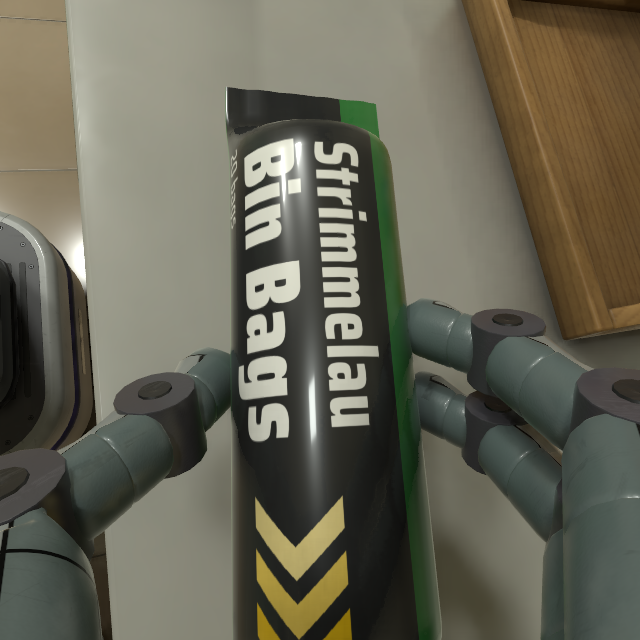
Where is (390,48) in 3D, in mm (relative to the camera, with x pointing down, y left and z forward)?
(-166, -43, 269)

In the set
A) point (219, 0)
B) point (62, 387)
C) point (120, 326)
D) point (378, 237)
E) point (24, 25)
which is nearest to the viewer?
point (378, 237)

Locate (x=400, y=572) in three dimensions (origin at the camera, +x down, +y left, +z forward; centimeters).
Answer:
(5.2, -1.7, 9.1)

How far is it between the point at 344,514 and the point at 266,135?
9.4cm

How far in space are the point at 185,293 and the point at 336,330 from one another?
122mm

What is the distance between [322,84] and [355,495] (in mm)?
232

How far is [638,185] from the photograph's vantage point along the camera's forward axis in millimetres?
281

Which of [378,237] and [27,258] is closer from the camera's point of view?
[378,237]

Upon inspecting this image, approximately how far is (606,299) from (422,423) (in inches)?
7.52

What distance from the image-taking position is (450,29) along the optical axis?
0.29m

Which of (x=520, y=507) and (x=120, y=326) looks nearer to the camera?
(x=520, y=507)

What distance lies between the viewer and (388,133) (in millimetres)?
253

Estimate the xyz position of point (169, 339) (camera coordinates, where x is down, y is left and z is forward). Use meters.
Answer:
(0.009, 0.067, 0.195)

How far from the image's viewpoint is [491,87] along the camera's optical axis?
0.28m

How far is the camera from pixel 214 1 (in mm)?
246

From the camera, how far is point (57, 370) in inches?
30.14

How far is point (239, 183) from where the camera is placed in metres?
0.12

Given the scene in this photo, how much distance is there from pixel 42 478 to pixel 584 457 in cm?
8.7

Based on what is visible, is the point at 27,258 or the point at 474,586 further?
the point at 27,258

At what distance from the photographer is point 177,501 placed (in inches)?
7.09

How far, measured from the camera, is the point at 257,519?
0.10 meters

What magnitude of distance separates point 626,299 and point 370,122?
198mm

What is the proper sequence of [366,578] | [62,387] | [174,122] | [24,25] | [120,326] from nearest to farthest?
[366,578] < [120,326] < [174,122] < [62,387] < [24,25]
